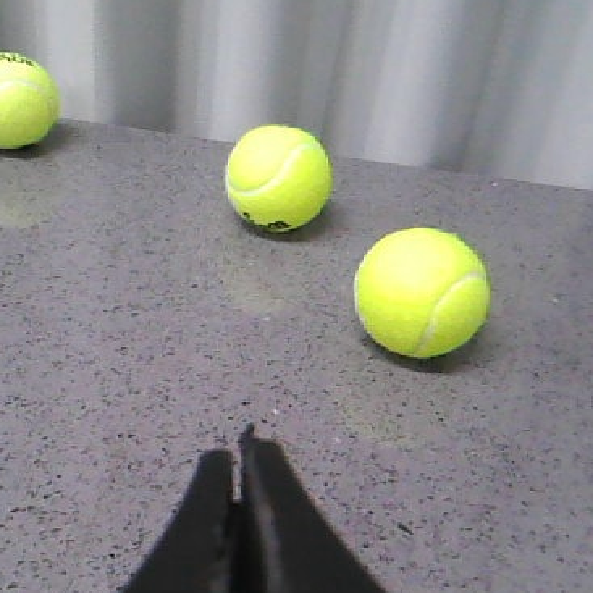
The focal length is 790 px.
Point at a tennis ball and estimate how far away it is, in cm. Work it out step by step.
Position in the image: (420, 281)
Edge pixels: (354, 293), (488, 293)
Size in the image = 488 - 354 = 134 px
Physical size ≈ 6.5 cm
Depth = focal length × physical size / size in the image = 790 × 6.5 / 134 = 38.3 cm
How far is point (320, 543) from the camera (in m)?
0.085
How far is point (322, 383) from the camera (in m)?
0.393
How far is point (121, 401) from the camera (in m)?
0.369
